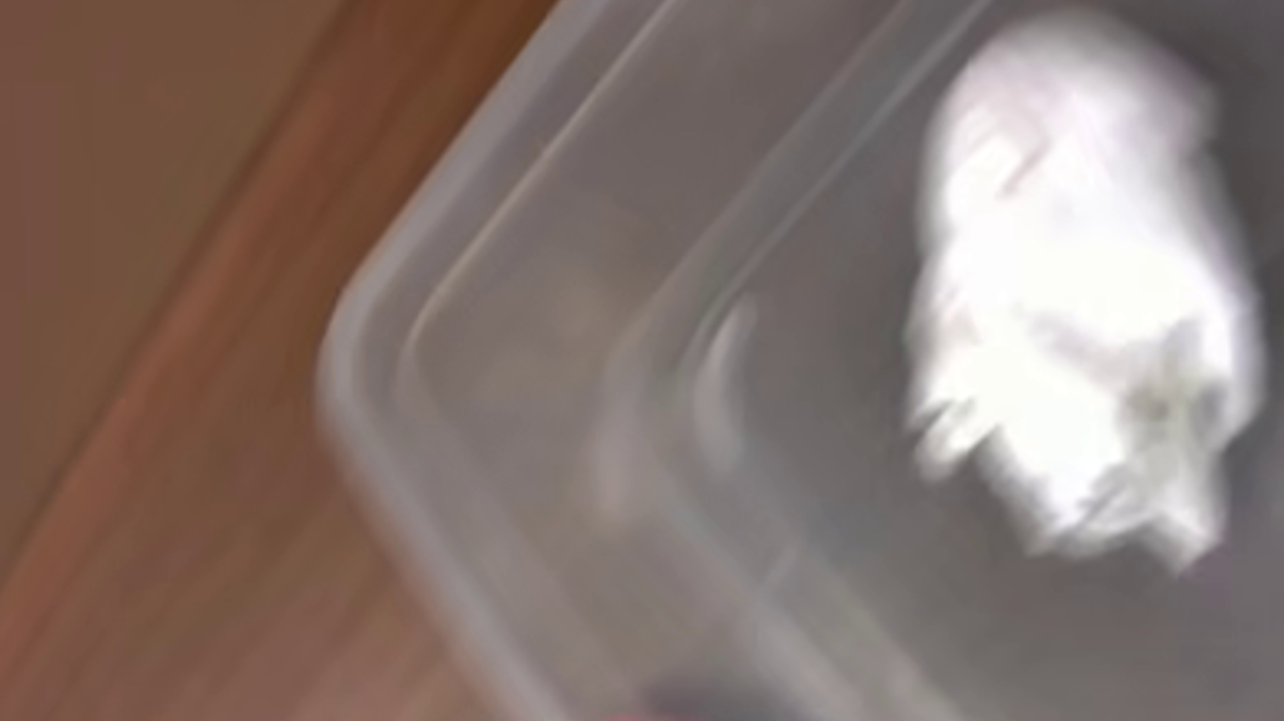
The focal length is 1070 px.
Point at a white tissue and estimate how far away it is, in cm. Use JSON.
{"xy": [1081, 337], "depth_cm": 21.4}
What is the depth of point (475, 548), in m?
0.314
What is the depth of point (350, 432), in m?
0.335
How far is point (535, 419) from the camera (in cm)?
30.1
